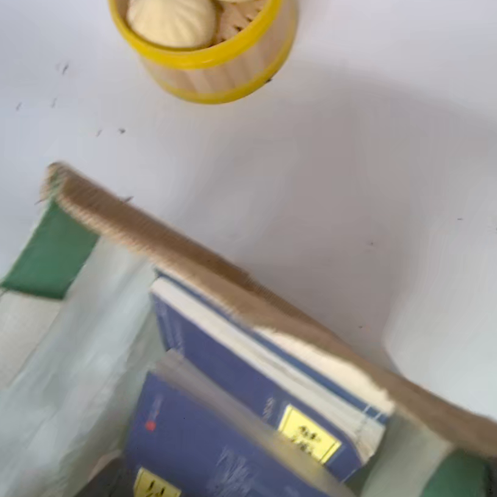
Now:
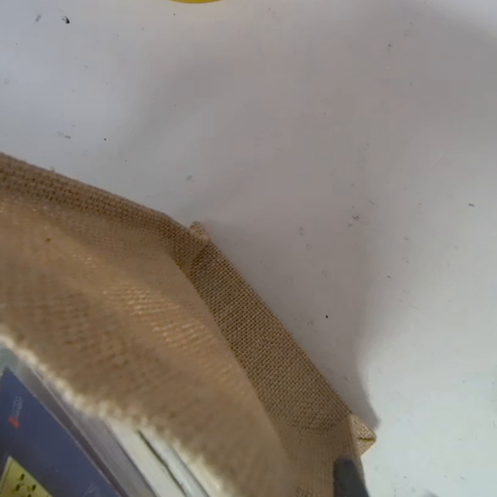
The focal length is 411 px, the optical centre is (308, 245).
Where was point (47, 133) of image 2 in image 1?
hidden
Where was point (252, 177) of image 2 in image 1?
[284, 226]
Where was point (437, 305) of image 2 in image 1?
[448, 302]
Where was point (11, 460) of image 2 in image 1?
[141, 473]
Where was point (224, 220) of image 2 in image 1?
[266, 263]
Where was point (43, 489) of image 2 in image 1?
[172, 488]
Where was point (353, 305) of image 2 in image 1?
[381, 313]
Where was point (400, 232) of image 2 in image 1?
[408, 249]
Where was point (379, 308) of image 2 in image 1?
[402, 313]
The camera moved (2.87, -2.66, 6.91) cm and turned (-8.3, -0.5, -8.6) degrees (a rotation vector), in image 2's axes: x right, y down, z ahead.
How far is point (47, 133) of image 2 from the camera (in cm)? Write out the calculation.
Same point in image 1: hidden, so can't triangulate
Depth ~ 31.6 cm
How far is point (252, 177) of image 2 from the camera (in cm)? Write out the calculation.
Same point in image 1: (284, 226)
Lens distortion: small
With the camera's turn undone = (284, 226) rotated by (8.3, 0.5, 8.6) degrees = (295, 163)
Disparity in x = 295 - 252 = 43 px
Pixels from centre = 295 - 308 = -13 px
Depth = (focal length * move right - pixels from centre * move ahead) / disparity = (411 * 2.87 - (-13) * 6.91) / 43 = (1179.57 - (-89.83)) / 43 = 1269.4 / 43 = 29.5 cm
